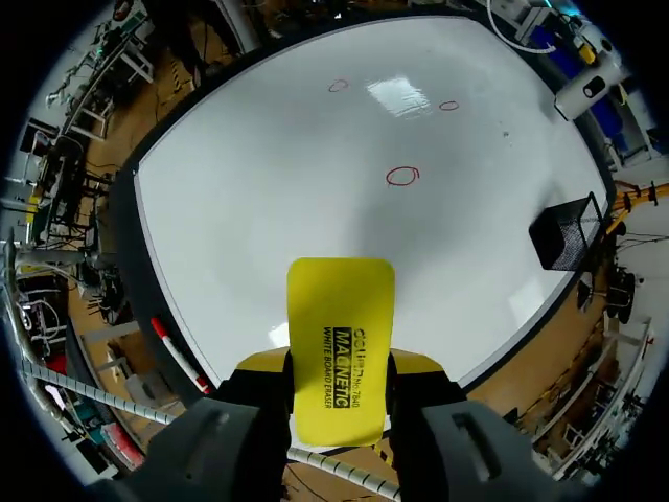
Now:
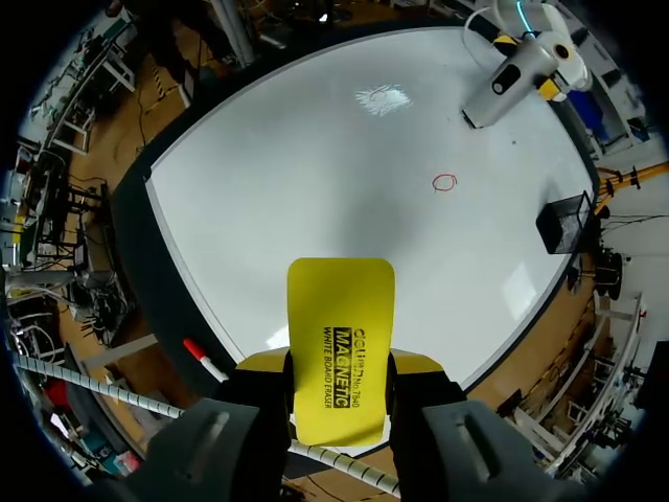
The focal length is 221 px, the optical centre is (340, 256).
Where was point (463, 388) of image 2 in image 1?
hidden
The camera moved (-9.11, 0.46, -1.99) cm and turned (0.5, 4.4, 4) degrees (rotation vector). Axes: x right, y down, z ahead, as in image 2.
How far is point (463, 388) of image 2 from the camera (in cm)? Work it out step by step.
Same point in image 1: hidden, so can't triangulate
Depth ~ 25.1 cm
